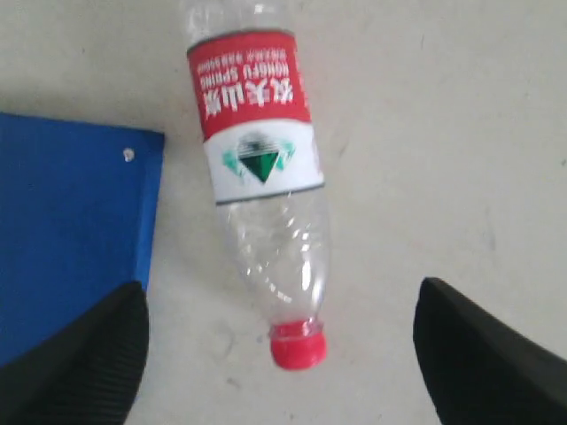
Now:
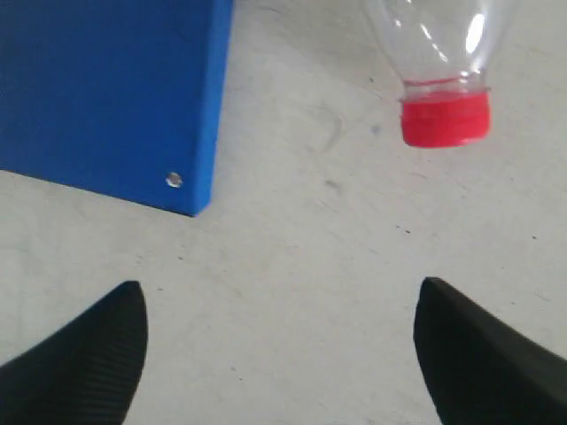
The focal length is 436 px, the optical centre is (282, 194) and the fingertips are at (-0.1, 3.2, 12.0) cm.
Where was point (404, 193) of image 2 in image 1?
[285, 386]
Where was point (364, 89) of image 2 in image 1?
[249, 311]
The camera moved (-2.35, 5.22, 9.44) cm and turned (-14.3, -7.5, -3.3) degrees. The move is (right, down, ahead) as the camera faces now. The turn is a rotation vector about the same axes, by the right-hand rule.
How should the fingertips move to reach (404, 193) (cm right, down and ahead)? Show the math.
In image 1: (285, 386)
Lens distortion: small
With the camera's turn undone = (285, 386) rotated by (14.3, 7.5, 3.3) degrees = (333, 269)
Disparity in y = 269 - 193 = 76 px
Pixels from centre = 269 - 194 = 75 px
Depth = (focal length * move down - pixels from centre * move ahead) / disparity = (436 * 5.22 - 75 * 9.44) / 76 = (2275.92 - 708) / 76 = 1567.92 / 76 = 20.6 cm
Right of the camera = (x - centre x) * depth / focal length = (404 - 282) * 20.6 / 436 = 5.8 cm
Down from the camera = (y - centre y) * depth / focal length = (193 - 194) * 20.6 / 436 = 0.0 cm
Offset = (right, down, depth) - fingertips = (5.8, 0.0, 20.6) - (-0.1, 3.2, 12.0) = (5.9, -3.2, 8.6) cm
Between the fingers? no
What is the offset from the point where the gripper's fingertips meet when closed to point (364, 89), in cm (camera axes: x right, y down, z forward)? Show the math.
In image 1: (249, 311)
Lens distortion: small
With the camera's turn undone = (249, 311) rotated by (14.3, 7.5, 3.3) degrees = (303, 199)
Disparity in y = 199 - 89 = 110 px
Pixels from centre = 199 - 194 = 5 px
Depth = (focal length * move down - pixels from centre * move ahead) / disparity = (436 * 5.22 - 5 * 9.44) / 110 = (2275.92 - 47.2) / 110 = 2228.72 / 110 = 20.3 cm
Right of the camera = (x - centre x) * depth / focal length = (364 - 282) * 20.3 / 436 = 3.8 cm
Down from the camera = (y - centre y) * depth / focal length = (89 - 194) * 20.3 / 436 = -4.9 cm
Offset = (right, down, depth) - fingertips = (3.8, -4.9, 20.3) - (-0.1, 3.2, 12.0) = (3.9, -8.1, 8.3) cm
Between the fingers? no
